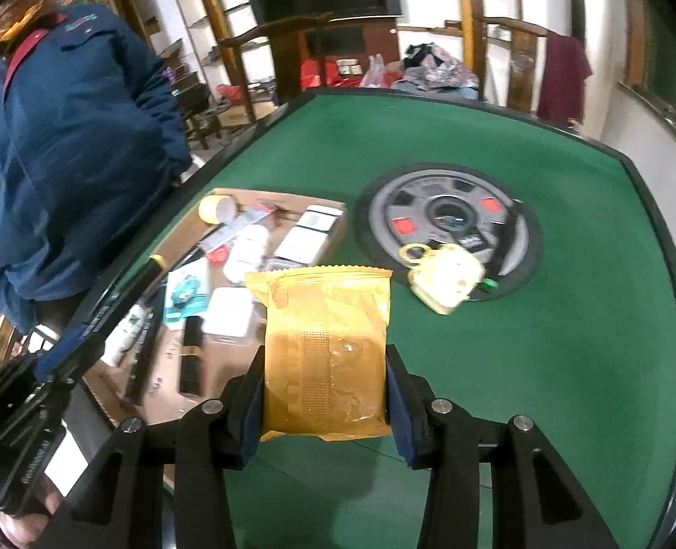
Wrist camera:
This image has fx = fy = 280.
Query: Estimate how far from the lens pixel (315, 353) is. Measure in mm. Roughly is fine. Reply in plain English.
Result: The image puts pixel (315, 353) at a depth of 98 mm.
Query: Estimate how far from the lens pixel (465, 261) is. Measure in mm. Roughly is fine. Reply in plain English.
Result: The image puts pixel (465, 261) at a depth of 251 mm.
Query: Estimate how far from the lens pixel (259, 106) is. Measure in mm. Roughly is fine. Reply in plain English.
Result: The image puts pixel (259, 106) at a depth of 1938 mm.
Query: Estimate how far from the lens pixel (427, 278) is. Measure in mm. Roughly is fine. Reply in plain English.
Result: The image puts pixel (427, 278) at a depth of 248 mm.
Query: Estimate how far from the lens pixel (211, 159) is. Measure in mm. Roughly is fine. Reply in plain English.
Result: The image puts pixel (211, 159) at a depth of 499 mm.
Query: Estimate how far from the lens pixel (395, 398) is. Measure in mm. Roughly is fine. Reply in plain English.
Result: The image puts pixel (395, 398) at a depth of 86 mm.
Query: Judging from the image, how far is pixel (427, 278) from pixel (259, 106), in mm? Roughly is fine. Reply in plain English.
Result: In the real scene, pixel (427, 278) and pixel (259, 106) are separated by 2271 mm, point to point.
